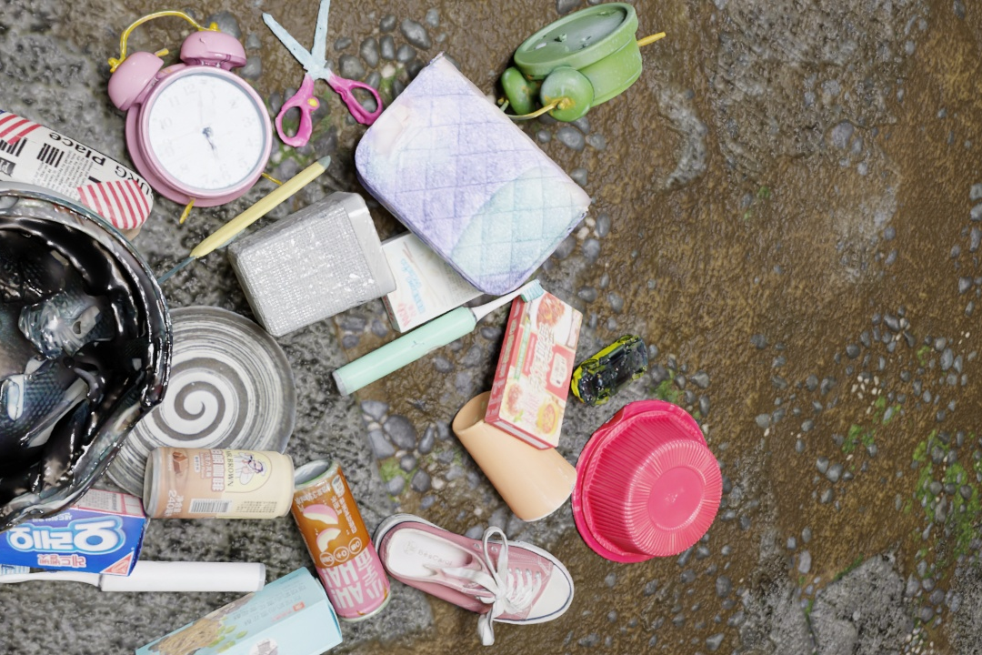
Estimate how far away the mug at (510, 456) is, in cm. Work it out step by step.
Endpoints: (459, 410), (560, 507)
Physical size ≈ 14.1 cm
Size in pixels = √((560 − 459)² + (507 − 410)²) = 140 px
Focal length ≈ 830 px
Depth = focal length × physical size ÷ size in pixels = 830 × 14.1 ÷ 140 = 83.6 cm
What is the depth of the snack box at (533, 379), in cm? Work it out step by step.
Endpoints: (551, 293), (519, 438)
Physical size ≈ 14.7 cm
Size in pixels = √((551 − 519)² + (438 − 293)²) = 148 px
Depth = focal length × physical size ÷ size in pixels = 830 × 14.7 ÷ 148 = 82.4 cm
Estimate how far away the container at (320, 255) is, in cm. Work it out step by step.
Endpoints: (244, 294), (379, 236)
Physical size ≈ 12.6 cm
Size in pixels = √((379 − 244)² + (294 − 236)²) = 147 px
Depth = focal length × physical size ÷ size in pixels = 830 × 12.6 ÷ 147 = 71.1 cm
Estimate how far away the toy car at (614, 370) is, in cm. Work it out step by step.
Endpoints: (574, 396), (644, 344)
Physical size ≈ 9.4 cm
Size in pixels = √((644 − 574)² + (396 − 344)²) = 87 px
Depth = focal length × physical size ÷ size in pixels = 830 × 9.4 ÷ 87 = 89.7 cm
